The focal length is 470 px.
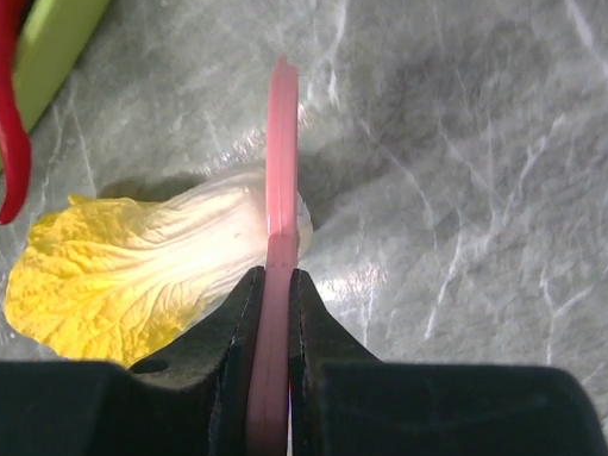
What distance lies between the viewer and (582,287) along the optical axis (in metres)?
0.29

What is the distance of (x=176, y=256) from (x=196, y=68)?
140 mm

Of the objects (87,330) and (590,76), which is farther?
(87,330)

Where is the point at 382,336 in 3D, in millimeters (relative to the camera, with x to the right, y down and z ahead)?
(57, 79, 346)

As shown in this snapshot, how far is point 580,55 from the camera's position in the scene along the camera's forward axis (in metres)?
0.26

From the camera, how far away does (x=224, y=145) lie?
34.3 cm

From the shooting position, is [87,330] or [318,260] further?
[318,260]

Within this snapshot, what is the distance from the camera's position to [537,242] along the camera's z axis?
0.969ft

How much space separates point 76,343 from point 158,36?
223 millimetres

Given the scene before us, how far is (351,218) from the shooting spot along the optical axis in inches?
12.93

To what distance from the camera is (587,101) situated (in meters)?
0.27

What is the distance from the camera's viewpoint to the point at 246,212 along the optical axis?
27.6 cm

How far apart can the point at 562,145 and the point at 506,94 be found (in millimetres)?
45

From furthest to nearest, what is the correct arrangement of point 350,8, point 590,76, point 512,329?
1. point 512,329
2. point 350,8
3. point 590,76

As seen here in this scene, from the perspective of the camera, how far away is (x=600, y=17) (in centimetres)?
25.4

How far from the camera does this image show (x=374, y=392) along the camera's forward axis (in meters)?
0.03

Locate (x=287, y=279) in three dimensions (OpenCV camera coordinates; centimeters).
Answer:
(-0.5, 1.4, 13.1)

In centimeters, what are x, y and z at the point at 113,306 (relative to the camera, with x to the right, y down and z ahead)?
(-12.3, 5.1, 30.1)

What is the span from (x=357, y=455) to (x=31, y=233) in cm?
35.4

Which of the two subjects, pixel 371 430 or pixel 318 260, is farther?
pixel 318 260

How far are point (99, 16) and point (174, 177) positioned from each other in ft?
0.42

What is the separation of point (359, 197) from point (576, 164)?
5.19 inches

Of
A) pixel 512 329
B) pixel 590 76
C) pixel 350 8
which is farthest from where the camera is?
pixel 512 329
